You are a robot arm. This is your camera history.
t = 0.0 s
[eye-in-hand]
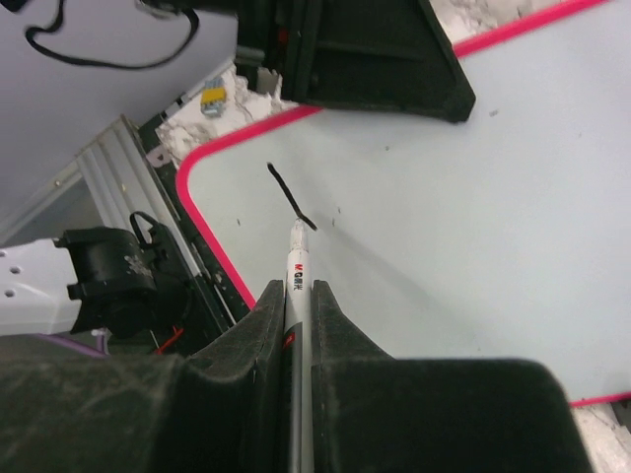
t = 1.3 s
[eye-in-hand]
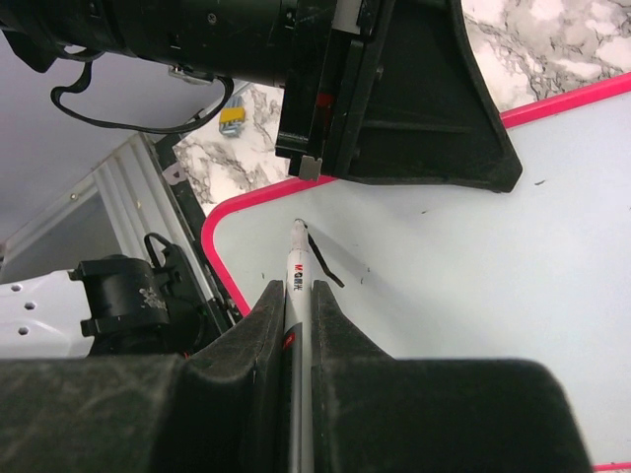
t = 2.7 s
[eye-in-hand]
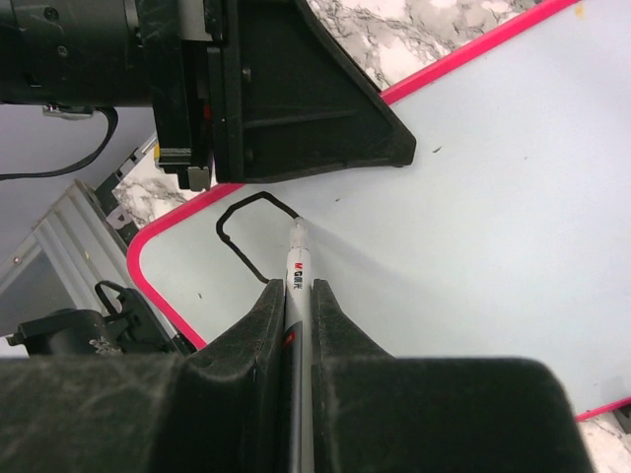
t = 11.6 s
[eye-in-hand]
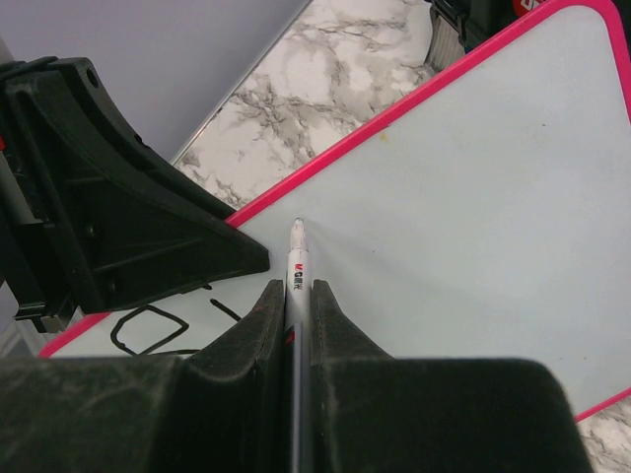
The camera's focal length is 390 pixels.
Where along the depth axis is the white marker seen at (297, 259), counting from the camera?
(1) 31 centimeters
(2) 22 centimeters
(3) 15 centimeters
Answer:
(3) 15 centimeters
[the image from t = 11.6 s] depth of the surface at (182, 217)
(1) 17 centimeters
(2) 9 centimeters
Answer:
(1) 17 centimeters
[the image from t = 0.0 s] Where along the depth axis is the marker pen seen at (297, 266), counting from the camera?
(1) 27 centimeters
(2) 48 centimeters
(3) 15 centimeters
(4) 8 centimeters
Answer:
(3) 15 centimeters
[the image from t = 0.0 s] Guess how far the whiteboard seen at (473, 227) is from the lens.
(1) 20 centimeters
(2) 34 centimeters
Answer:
(1) 20 centimeters
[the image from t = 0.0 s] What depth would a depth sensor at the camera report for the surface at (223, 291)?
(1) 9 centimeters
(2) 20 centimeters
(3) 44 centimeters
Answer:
(3) 44 centimeters
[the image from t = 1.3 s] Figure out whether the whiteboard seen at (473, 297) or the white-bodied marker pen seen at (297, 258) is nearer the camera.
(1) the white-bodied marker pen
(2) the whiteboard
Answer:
(1) the white-bodied marker pen
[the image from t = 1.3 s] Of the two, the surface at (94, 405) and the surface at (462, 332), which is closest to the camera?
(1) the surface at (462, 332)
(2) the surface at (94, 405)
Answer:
(2) the surface at (94, 405)
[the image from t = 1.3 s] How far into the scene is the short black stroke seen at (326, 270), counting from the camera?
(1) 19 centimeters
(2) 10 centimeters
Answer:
(1) 19 centimeters
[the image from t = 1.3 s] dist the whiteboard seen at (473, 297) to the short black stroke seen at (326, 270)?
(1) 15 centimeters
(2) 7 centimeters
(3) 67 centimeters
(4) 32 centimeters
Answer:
(2) 7 centimeters
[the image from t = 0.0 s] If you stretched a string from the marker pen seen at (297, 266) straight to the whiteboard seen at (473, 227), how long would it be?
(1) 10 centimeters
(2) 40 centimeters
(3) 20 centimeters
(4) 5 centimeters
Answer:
(1) 10 centimeters
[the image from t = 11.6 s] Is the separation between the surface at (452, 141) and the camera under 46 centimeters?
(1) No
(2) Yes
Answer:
(2) Yes
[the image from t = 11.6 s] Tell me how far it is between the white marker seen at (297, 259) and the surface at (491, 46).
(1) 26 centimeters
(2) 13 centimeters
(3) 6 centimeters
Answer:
(2) 13 centimeters
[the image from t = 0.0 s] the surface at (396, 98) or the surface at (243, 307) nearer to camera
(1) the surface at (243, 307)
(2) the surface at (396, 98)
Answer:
(2) the surface at (396, 98)
